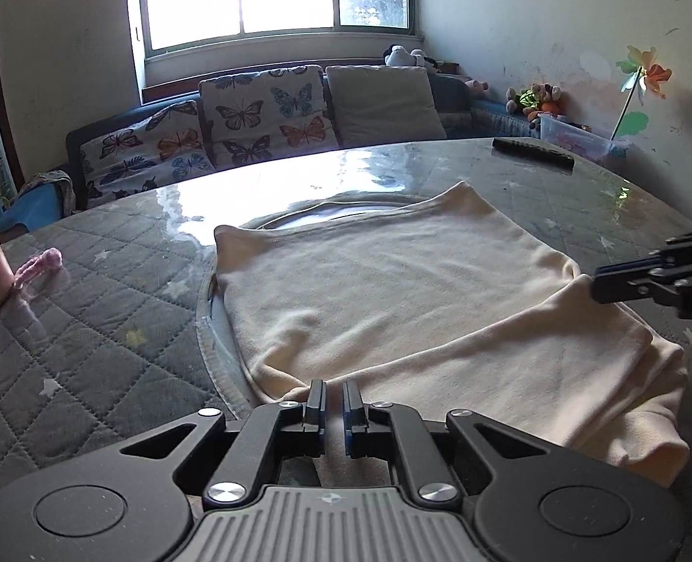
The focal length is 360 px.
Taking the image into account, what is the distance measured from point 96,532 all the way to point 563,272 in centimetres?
33.7

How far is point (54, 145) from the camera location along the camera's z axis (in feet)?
4.461

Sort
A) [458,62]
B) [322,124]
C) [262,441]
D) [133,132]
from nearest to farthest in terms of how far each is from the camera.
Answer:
[262,441]
[133,132]
[322,124]
[458,62]

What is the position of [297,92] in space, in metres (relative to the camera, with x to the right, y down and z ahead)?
(-0.230, -0.938, 1.614)

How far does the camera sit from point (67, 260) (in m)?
0.332

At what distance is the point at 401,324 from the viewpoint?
24.2 centimetres

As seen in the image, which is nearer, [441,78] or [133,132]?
[133,132]

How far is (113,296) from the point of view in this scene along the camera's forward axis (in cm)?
27.4

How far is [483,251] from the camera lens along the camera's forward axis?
32.0 centimetres

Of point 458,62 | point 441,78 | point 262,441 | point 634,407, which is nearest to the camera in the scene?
point 262,441

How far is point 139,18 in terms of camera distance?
5.283 feet

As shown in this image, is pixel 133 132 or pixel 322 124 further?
pixel 322 124

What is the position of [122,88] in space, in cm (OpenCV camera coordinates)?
(-114.6, -103.2, 142.8)

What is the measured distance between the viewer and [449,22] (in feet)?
6.962

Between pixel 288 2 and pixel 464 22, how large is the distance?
1.287 metres

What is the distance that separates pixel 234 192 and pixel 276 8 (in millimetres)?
2559

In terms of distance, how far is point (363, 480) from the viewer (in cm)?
14.2

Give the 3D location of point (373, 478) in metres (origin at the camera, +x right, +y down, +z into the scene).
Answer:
(0.013, 0.087, 0.143)

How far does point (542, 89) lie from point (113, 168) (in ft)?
7.282

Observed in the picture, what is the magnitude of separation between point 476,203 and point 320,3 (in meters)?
2.754

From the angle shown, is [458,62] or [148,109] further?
[458,62]

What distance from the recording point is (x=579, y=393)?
6.65 inches

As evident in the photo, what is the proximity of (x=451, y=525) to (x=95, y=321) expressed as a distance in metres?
0.301
